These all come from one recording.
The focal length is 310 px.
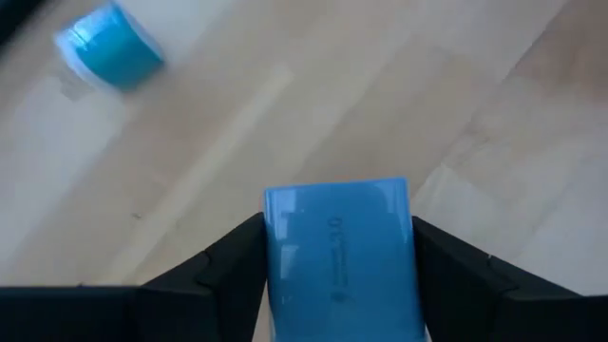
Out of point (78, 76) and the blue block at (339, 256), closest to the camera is the blue block at (339, 256).
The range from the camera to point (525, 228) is 0.128 meters.
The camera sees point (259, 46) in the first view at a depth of 0.163 meters.
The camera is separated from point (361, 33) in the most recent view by 0.155 meters.
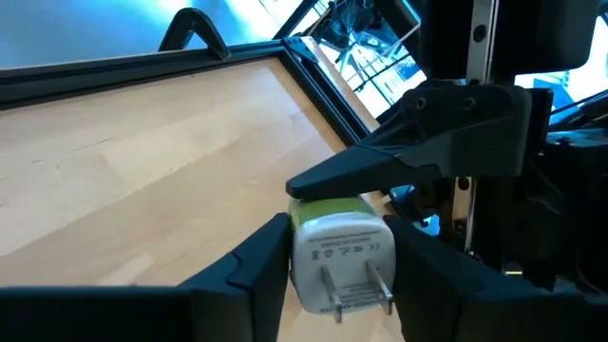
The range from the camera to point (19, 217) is 0.205 meters.
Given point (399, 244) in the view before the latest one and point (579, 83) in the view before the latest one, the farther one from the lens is point (579, 83) in the view before the latest one.
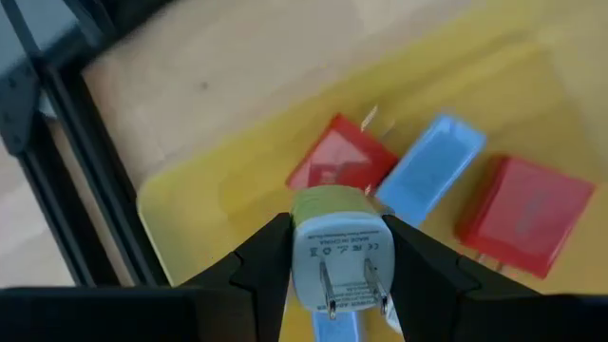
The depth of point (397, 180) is 0.158 meters.
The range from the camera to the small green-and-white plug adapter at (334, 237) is 0.087 meters.
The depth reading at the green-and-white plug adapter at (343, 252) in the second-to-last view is 0.087 meters.
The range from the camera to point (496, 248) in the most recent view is 0.164 meters.
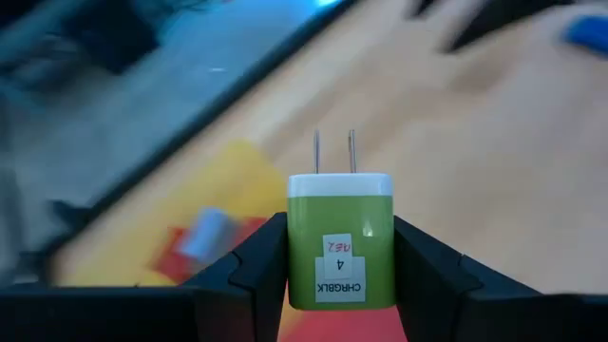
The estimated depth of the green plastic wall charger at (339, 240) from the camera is 0.086 meters.
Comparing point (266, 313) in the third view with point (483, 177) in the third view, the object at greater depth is point (483, 177) in the third view.
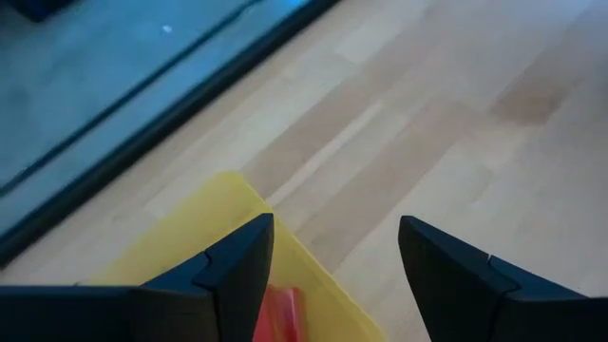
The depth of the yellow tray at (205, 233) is 0.299 meters.
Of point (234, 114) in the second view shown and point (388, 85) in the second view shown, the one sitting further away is point (388, 85) in the second view shown.
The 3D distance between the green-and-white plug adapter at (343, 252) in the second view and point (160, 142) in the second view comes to 0.271 meters.
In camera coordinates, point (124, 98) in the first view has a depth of 0.169 meters.
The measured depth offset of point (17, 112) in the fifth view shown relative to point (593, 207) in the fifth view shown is 1.407 meters.
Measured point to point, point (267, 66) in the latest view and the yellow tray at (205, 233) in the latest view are 0.216 meters apart.
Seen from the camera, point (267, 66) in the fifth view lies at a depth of 0.385 meters.
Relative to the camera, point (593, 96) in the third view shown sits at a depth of 0.174 meters.
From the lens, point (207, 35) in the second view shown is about 0.384 meters away.
